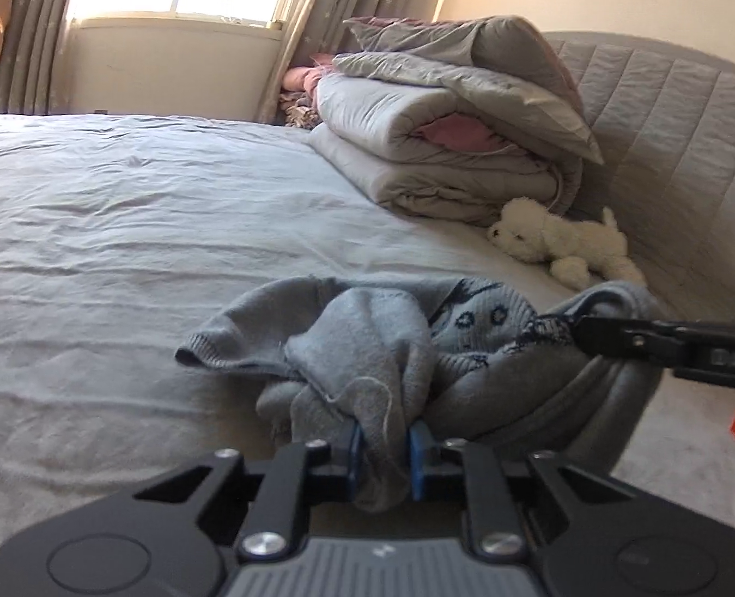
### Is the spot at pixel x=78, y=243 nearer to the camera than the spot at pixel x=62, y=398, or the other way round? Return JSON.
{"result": "spot at pixel x=62, y=398"}

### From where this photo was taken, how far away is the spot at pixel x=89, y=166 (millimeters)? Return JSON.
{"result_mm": 594}

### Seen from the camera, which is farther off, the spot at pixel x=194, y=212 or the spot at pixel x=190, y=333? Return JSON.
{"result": "spot at pixel x=194, y=212"}

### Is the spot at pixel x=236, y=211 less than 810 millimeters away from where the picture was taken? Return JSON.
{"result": true}

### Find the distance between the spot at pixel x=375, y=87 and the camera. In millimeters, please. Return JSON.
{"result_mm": 849}

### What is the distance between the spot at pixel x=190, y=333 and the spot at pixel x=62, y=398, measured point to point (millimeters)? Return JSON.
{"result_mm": 114}

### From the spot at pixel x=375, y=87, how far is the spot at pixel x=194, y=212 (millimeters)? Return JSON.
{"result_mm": 557}

